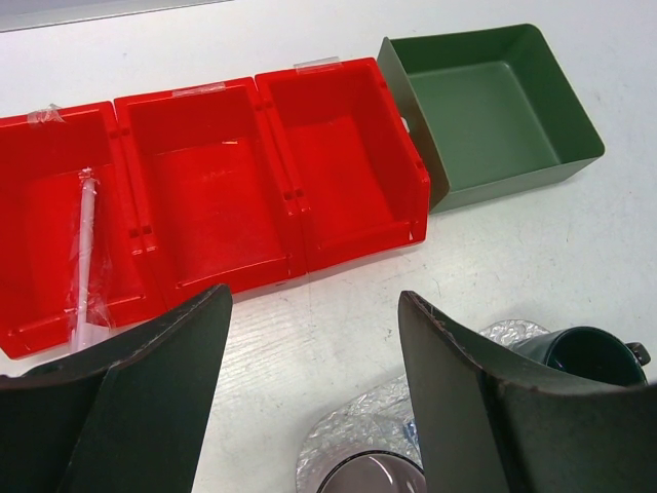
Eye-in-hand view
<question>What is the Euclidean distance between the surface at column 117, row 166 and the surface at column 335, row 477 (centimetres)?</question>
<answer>27.8</answer>
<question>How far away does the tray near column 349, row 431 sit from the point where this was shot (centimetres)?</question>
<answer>35.0</answer>
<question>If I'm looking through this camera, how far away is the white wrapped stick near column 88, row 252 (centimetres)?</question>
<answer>33.5</answer>
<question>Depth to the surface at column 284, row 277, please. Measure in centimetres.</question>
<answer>35.6</answer>
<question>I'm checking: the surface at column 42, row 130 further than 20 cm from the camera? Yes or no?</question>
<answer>Yes</answer>
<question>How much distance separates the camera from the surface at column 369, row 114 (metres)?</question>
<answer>0.408</answer>
